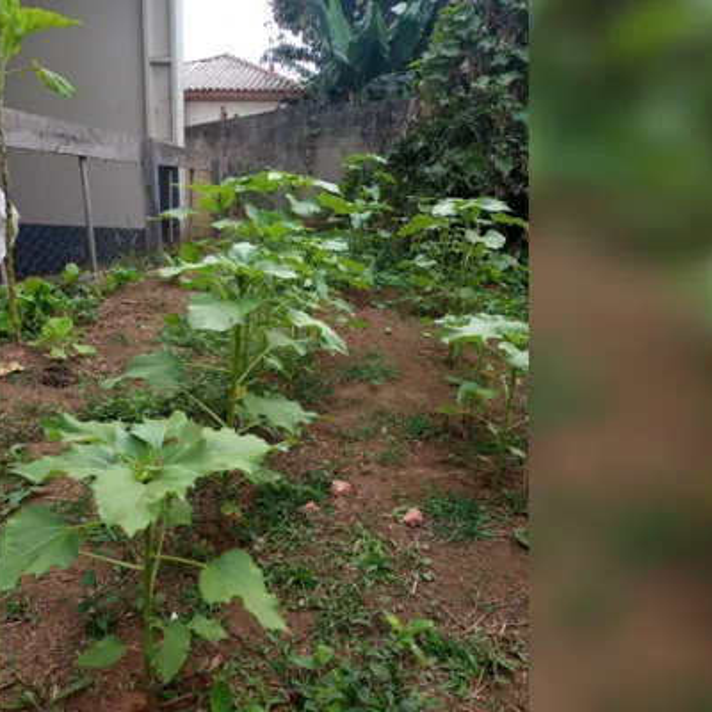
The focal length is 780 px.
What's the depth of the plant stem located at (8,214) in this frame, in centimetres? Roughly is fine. 479
